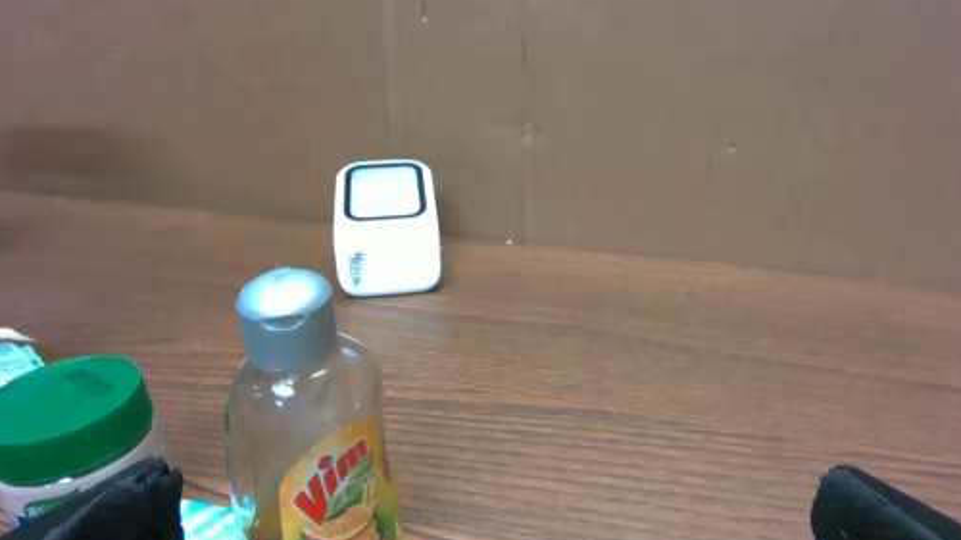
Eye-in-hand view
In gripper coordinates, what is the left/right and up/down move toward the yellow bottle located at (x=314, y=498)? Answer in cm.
7.4 centimetres to the left / 10.1 centimetres down
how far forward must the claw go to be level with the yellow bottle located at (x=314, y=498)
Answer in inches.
about 3.9 inches
